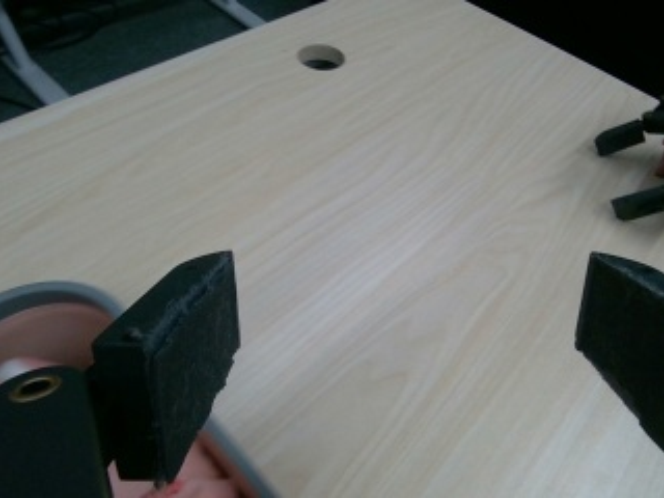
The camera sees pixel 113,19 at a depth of 168.9 cm.
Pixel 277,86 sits 43.5 cm from the camera.
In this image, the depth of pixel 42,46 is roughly 156.5 cm.
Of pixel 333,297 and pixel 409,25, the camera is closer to pixel 333,297.
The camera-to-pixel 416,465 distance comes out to 24.5 cm.
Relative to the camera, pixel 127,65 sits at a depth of 154.7 cm.
